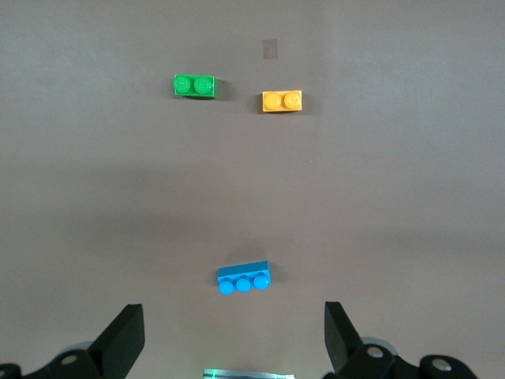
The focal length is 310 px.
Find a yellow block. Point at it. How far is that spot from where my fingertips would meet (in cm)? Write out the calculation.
Where the fingertips would meet: at (235, 308), depth ≈ 16.4 cm
Yellow block: at (276, 100), depth ≈ 47.5 cm
Ahead = object depth - fingertip depth = 47.5 - 16.4 = 31.1 cm
Right of the fingertips ≈ 4.4 cm
Down from the fingertips ≈ -20.6 cm
Total distance = sqrt(ahead^2 + right^2 + down^2) = sqrt(31.1^2 + 4.4^2 + (-20.6)^2) = 37.6 cm
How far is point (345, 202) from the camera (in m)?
0.559
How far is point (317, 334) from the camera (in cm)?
62.4
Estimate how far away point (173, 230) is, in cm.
57.6
